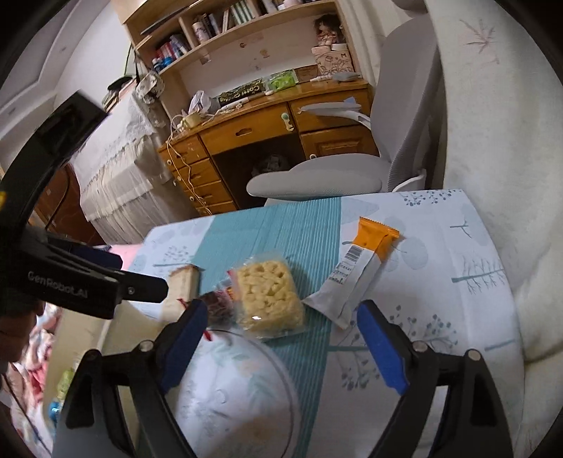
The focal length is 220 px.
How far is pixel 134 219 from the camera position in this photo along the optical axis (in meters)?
1.418

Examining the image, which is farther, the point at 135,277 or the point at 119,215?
the point at 119,215

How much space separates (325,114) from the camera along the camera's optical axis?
0.712 metres

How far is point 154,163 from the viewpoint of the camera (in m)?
1.155

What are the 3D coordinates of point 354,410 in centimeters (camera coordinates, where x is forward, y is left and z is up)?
(13.3, -6.1, -14.2)

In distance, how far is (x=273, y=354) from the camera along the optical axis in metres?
0.193

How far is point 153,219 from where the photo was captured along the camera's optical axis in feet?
4.561

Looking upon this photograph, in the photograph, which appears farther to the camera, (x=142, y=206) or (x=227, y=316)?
(x=142, y=206)

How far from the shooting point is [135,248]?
71.9 cm

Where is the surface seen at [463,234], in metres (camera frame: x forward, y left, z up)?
(0.199, -0.227, 0.010)

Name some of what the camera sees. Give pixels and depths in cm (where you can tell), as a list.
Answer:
- grey chair (316,176): 34.4 cm
- wooden desk (246,134): 91.6 cm
- rice cake (269,299): 20.3 cm
- white cushion (492,141)
- bar (355,268): 20.6 cm
- plate (239,388): 17.7 cm

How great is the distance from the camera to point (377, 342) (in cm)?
8.5

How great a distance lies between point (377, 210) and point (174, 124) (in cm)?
140.4

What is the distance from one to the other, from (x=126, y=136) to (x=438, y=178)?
1.634m

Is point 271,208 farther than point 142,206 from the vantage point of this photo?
No

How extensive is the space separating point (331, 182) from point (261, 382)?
29.4cm

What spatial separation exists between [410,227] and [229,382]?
27.6 centimetres

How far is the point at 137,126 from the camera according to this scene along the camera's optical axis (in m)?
1.018
